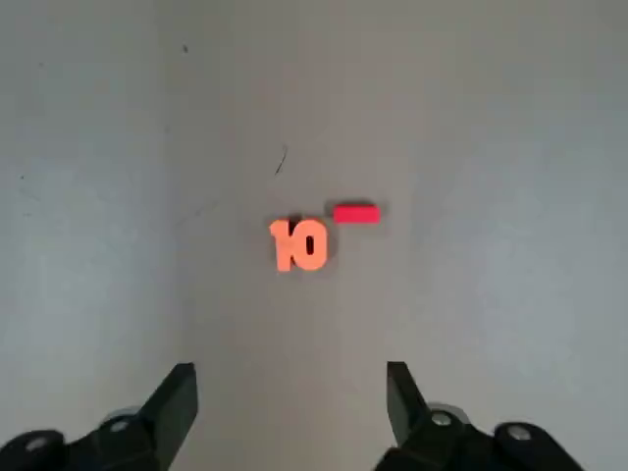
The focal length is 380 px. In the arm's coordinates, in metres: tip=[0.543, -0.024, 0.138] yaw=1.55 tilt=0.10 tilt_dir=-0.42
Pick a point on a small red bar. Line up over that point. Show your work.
Small red bar: pixel (356, 214)
Going straight down, the gripper lands at: (311, 274)
Error right in the picture ≈ 0.032 m
Error up in the picture ≈ 0.047 m
Picture right, in the arm's axes = (cos(yaw), sin(yaw)) = (cos(1.55), sin(1.55)) = (0.021, 1.000)
Picture up, in the arm's axes = (-sin(yaw), cos(yaw)) = (-1.000, 0.021)
Move = error right * picture right + error up * picture up = 0.032 * (0.021, 1.000) + 0.047 * (-1.000, 0.021) = (-0.046, 0.033) m
Goal = tip + move = (0.543, -0.024) + (-0.046, 0.033) = (0.497, 0.009) m
Distance to move = sqrt((-0.046)^2 + 0.033^2) = 0.057 m
Lined up before moving (within 0.02 m)? 0.057 >= 0.02, so no
